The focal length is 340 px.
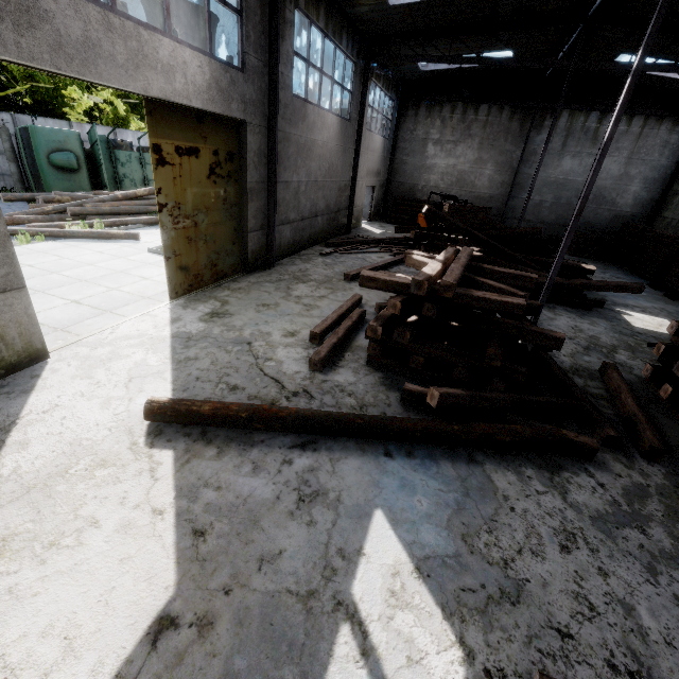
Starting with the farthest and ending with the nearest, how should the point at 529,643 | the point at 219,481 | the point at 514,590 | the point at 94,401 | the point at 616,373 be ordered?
the point at 616,373 → the point at 94,401 → the point at 219,481 → the point at 514,590 → the point at 529,643

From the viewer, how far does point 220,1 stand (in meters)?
6.83

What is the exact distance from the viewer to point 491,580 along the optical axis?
3107 millimetres

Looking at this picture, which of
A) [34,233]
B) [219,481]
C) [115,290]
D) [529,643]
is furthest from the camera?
[34,233]

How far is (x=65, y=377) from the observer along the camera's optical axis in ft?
16.4

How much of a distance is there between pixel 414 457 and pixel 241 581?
2372 millimetres

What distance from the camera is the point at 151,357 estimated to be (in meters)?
5.71

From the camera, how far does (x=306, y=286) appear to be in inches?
380

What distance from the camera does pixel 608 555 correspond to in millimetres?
3449

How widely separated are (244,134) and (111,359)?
6.37 meters

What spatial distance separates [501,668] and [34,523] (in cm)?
413

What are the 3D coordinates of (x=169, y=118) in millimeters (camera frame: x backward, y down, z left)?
(-6570, -4281, 3295)

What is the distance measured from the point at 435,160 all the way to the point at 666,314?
16.2 m

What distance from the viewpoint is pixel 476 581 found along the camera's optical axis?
10.1 feet

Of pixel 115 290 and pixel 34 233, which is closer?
pixel 115 290

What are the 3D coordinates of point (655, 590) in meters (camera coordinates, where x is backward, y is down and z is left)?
(-3.19, 2.36, -2.97)

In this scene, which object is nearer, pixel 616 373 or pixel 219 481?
pixel 219 481

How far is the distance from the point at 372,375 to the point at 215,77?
22.9 feet

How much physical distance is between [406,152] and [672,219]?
49.9 ft

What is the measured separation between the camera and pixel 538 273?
11.0m

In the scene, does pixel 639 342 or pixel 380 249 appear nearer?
pixel 639 342

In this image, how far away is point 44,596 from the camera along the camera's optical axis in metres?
2.64

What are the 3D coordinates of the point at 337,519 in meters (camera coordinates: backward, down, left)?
(-3.48, 1.84, 0.02)
